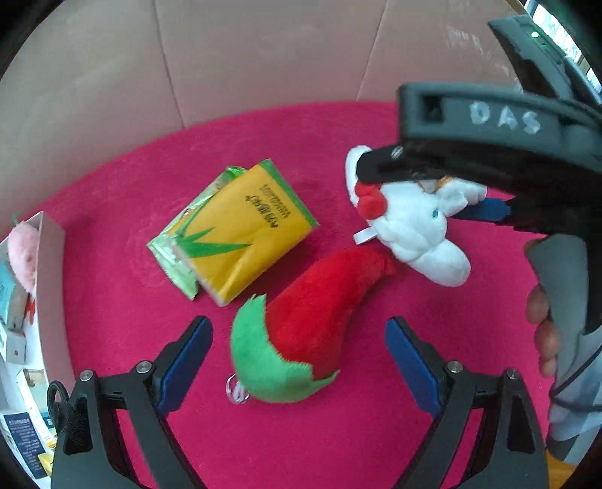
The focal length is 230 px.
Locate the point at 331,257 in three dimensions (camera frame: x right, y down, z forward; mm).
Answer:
(18, 2, 125)

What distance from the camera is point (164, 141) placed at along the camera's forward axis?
170mm

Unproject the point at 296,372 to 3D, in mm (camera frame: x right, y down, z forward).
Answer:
(-1, 45, 79)

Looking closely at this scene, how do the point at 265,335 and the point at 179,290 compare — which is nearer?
the point at 265,335

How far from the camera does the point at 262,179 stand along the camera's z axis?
0.117m

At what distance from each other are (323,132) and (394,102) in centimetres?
12.8

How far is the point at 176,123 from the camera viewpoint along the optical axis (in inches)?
6.90

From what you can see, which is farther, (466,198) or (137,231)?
(137,231)

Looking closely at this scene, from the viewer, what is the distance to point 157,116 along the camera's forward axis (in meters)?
0.158

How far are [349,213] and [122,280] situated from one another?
0.551 ft

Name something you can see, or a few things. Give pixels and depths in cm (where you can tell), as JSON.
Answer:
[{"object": "green cap", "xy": [269, 363], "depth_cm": 8.0}, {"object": "green packet", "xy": [169, 248]}, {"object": "pink cloth", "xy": [263, 444], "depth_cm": 10.2}, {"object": "white plush chicken", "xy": [414, 222], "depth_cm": 12.2}, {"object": "yellow tissue pack", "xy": [245, 230], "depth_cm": 11.0}, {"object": "white box", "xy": [49, 271]}]

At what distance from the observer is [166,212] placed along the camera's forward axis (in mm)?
147

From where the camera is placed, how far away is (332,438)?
0.107 metres

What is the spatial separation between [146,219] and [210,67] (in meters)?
0.136

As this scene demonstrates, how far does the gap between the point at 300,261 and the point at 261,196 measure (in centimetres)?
4.9

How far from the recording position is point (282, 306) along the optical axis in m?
0.099

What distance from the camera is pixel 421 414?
0.114 m

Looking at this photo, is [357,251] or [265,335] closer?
[265,335]
